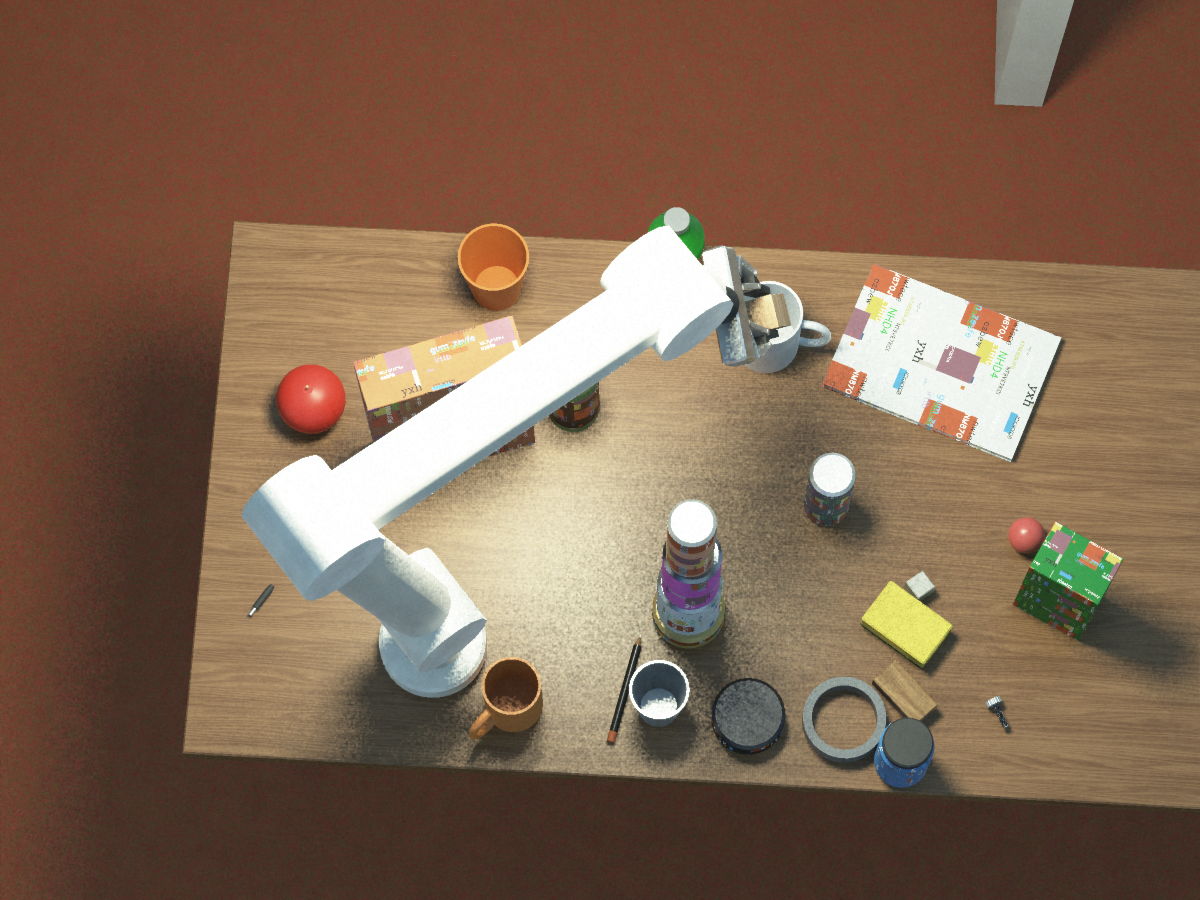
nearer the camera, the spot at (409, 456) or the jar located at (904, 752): the spot at (409, 456)
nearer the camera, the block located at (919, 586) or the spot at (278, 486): the spot at (278, 486)
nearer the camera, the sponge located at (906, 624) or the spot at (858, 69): the sponge located at (906, 624)
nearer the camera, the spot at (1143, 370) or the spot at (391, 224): the spot at (1143, 370)
